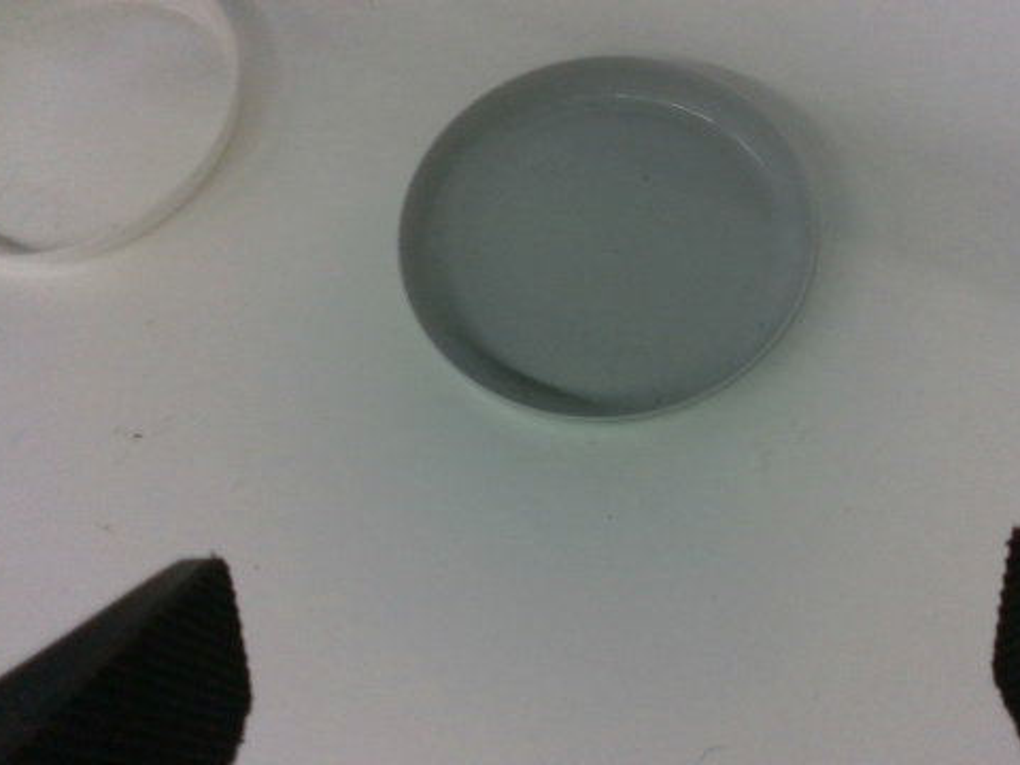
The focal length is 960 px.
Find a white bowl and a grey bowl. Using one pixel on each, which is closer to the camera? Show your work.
White bowl: pixel (62, 117), depth ~ 50.4 cm
Grey bowl: pixel (606, 230), depth ~ 44.8 cm
Compare the depths: 44.8 < 50.4
Answer: grey bowl
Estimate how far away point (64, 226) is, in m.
0.478
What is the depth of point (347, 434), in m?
0.424
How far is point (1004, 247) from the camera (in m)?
0.434
